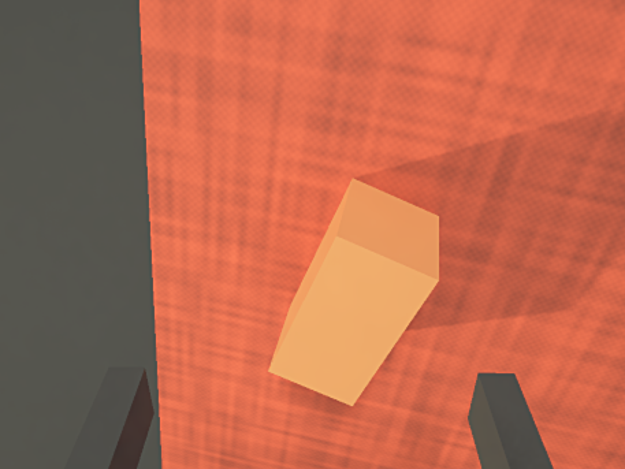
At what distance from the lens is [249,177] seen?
19.4cm

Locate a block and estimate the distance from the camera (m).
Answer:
(358, 293), 0.166 m

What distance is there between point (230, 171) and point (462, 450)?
157 mm

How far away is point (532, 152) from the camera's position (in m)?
0.17

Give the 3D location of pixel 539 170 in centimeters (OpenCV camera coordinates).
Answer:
(6.8, -1.9, 17.5)

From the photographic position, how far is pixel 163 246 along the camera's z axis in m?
0.22

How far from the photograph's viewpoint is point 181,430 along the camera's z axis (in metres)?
0.27

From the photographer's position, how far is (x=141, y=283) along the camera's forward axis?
229 mm

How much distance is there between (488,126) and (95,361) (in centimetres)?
19.8

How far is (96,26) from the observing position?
177 millimetres

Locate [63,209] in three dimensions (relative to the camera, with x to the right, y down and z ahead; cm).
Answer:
(-9.4, -0.9, 21.6)

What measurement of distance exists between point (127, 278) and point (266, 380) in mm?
73

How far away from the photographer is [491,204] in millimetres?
183

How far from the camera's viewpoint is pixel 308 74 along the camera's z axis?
172mm
